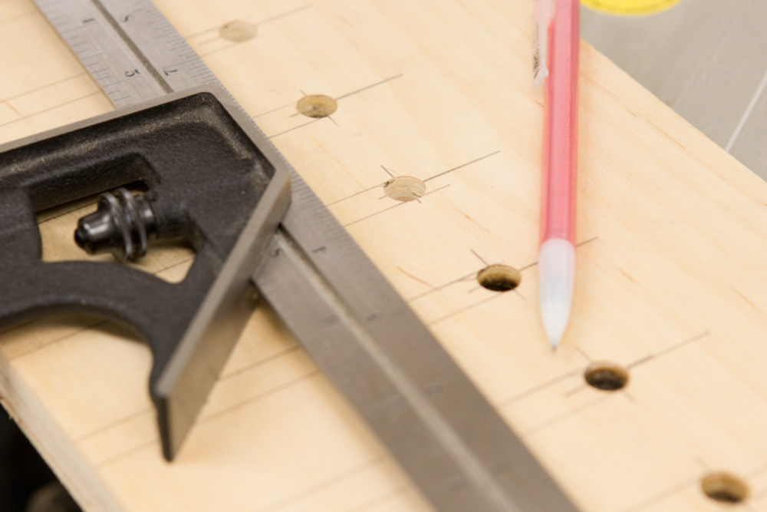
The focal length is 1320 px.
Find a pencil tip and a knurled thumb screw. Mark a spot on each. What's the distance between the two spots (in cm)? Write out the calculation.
Pencil tip: pixel (556, 287), depth ≈ 30.3 cm
Knurled thumb screw: pixel (118, 226), depth ≈ 30.1 cm
Gap in the image plane ≈ 10.1 cm
Depth gap = 30.3 - 30.1 = 0.2 cm
Total distance = √(gap in the image plane² + depth gap²) = √(10.1² + 0.2²) = 10.1 cm
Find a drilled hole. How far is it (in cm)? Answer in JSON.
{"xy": [499, 278], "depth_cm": 31.7}
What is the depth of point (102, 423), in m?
0.284
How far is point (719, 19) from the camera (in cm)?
43.3
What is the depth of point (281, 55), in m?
0.374
